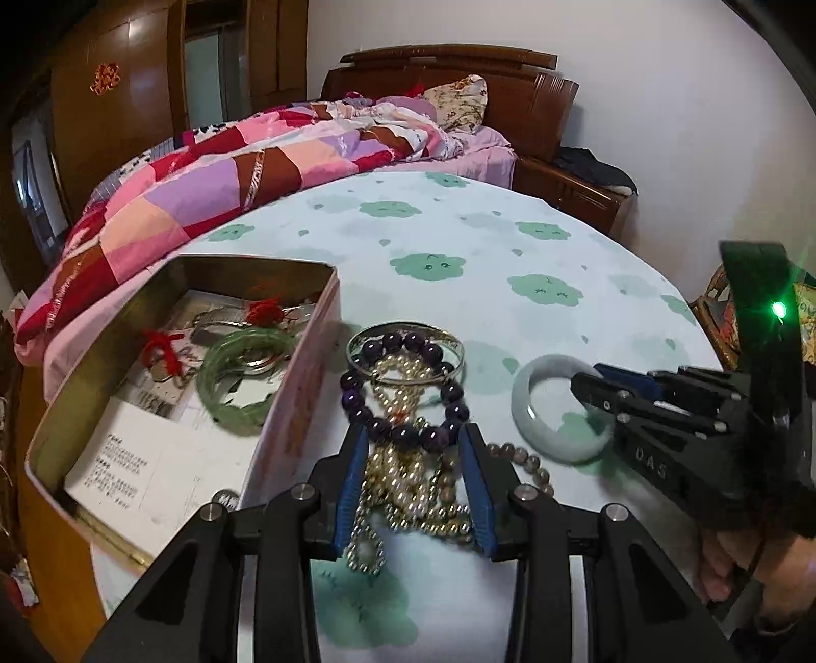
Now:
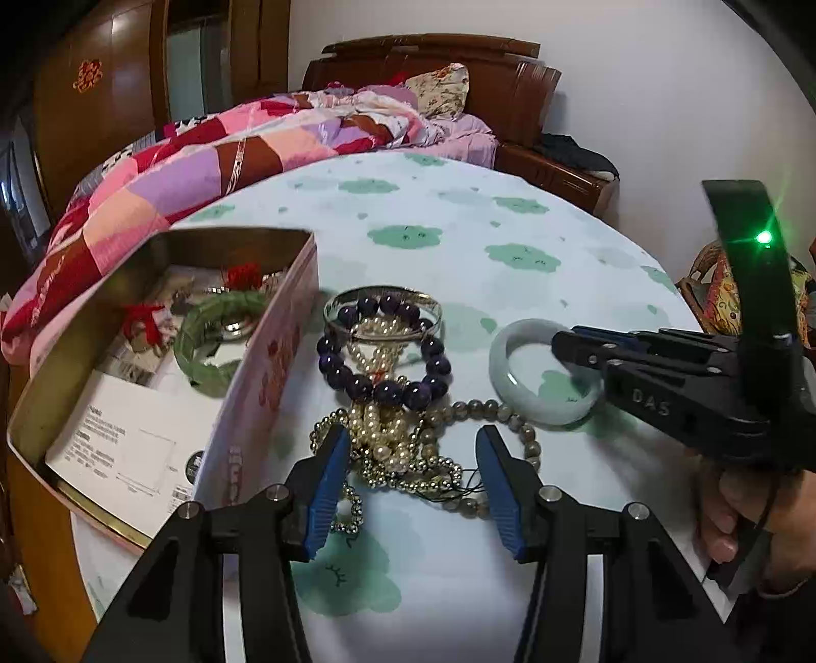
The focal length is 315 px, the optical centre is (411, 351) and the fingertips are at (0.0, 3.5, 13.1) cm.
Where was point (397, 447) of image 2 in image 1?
[417, 490]
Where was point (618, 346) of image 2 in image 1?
[631, 394]
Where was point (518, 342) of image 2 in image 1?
[541, 376]
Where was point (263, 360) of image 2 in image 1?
[289, 407]
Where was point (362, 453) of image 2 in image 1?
[383, 499]
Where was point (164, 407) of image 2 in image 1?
[186, 441]
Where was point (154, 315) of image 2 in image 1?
[174, 343]
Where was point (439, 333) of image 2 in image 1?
[460, 376]
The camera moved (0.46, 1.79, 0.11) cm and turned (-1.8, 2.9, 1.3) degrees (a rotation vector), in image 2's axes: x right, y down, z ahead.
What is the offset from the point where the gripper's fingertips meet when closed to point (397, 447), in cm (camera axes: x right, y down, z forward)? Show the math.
Match in image 1: (417, 490)
Lens distortion: too large to triangulate
Estimated depth ≈ 13.2 cm
Right of the camera ≈ -0.6 cm
Down from the camera ≈ 4.2 cm
Offset = (right, down, depth) - fingertips = (-0.6, 4.2, 13.2) - (0.0, 3.5, 13.1) = (-0.6, 0.7, 0.1) cm
Between the fingers? yes
